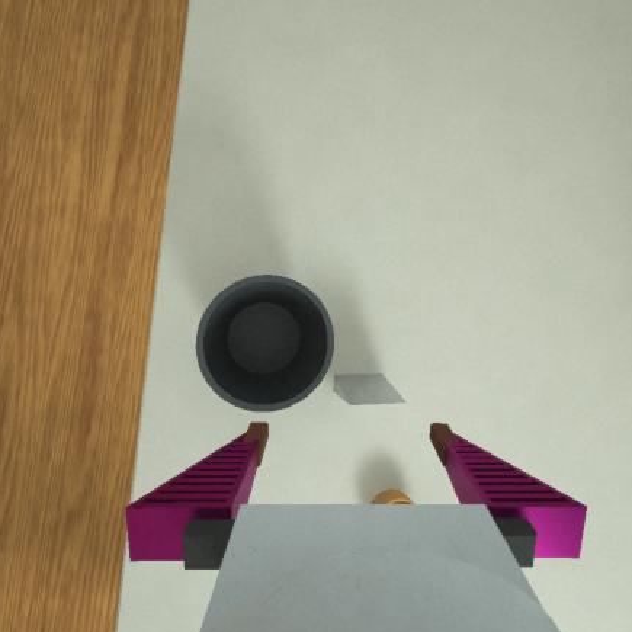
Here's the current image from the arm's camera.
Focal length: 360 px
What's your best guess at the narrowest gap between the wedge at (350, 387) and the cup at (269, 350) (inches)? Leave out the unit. 1.2
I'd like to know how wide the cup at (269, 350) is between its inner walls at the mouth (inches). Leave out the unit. 2.9
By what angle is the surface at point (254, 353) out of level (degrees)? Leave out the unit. 0
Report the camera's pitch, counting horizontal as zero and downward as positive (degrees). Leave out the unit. 80
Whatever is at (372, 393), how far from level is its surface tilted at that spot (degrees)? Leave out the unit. 75
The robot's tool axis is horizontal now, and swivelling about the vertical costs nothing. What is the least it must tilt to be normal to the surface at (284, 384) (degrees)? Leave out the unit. 8
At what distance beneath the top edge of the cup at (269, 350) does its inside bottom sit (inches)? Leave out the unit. 2.8
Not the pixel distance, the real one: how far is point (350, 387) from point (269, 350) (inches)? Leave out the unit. 2.8
